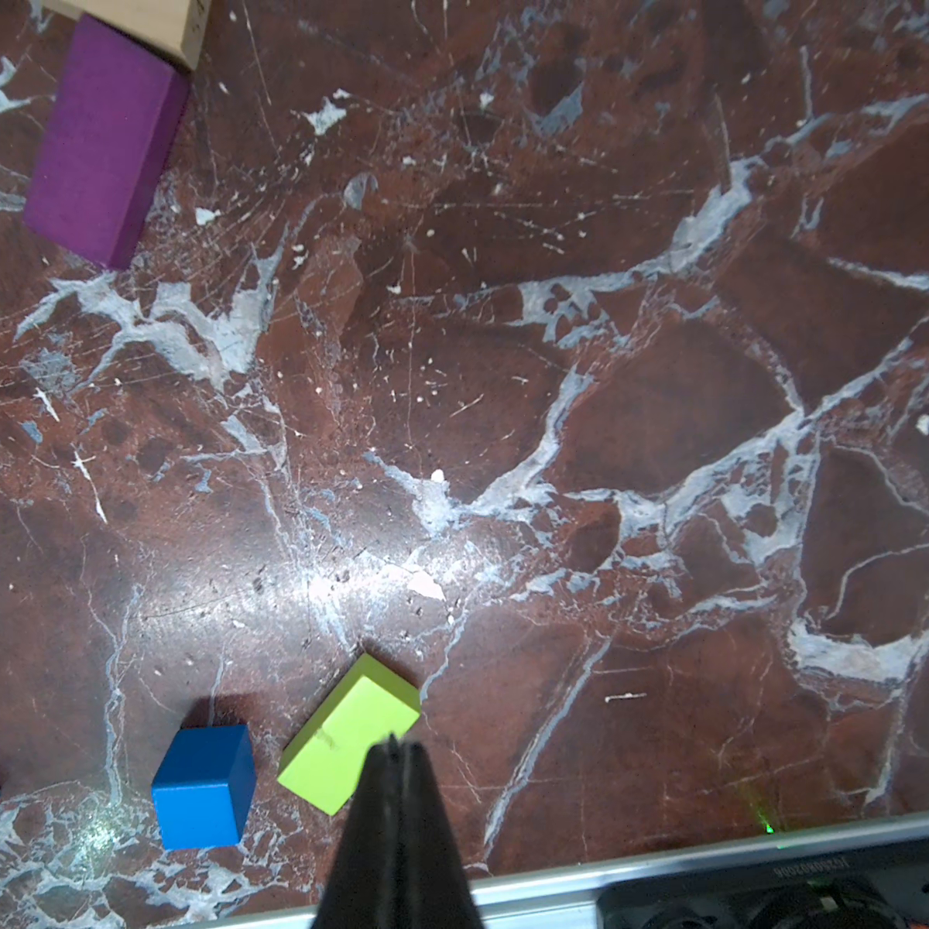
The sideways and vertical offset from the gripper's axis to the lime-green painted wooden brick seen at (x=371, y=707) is 1.2 centimeters left and 8.7 centimeters down.
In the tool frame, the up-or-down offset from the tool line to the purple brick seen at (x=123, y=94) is 11.1 centimeters up.
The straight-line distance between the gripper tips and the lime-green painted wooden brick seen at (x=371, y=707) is 12.2 centimeters.
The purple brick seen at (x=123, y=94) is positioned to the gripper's left.
